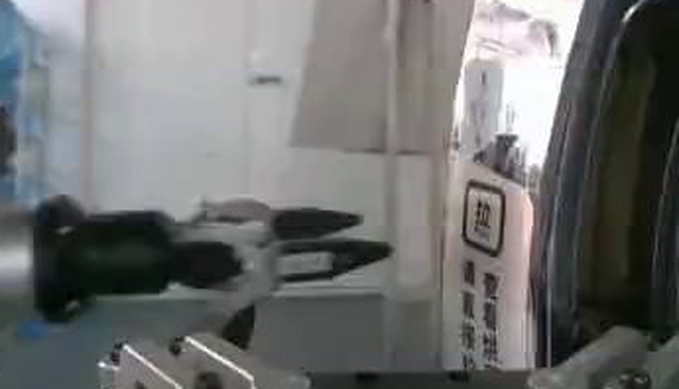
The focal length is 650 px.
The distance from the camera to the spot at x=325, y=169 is 378.3 centimeters.
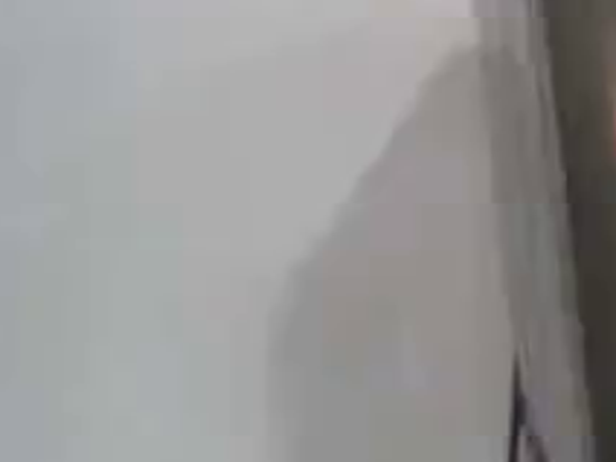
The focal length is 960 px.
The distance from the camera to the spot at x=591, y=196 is 43.8 centimeters.
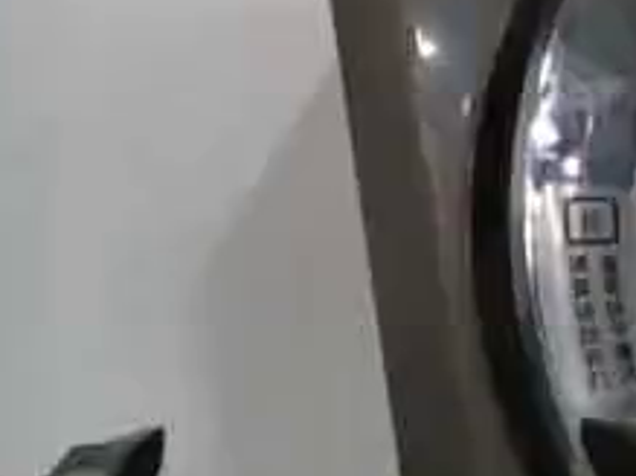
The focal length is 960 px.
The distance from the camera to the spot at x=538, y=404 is 44.4 centimeters.
